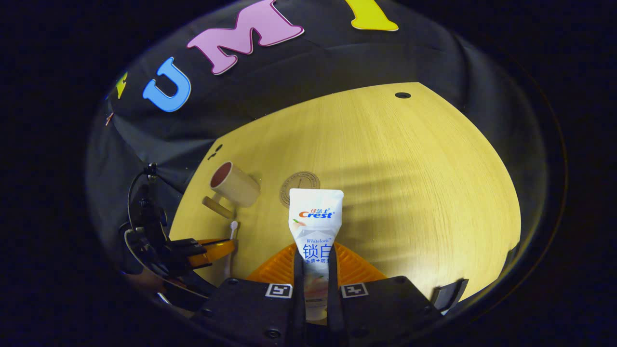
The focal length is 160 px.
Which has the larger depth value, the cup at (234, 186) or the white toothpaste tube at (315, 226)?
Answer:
The cup is more distant.
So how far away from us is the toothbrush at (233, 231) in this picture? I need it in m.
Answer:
I'd say 0.315 meters.
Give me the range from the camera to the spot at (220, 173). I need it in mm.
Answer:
Its depth is about 324 millimeters.
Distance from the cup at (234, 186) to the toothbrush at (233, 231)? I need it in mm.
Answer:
approx 125 millimeters
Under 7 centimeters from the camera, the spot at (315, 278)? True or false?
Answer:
false
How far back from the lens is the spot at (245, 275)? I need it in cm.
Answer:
Close to 23.7 centimeters.
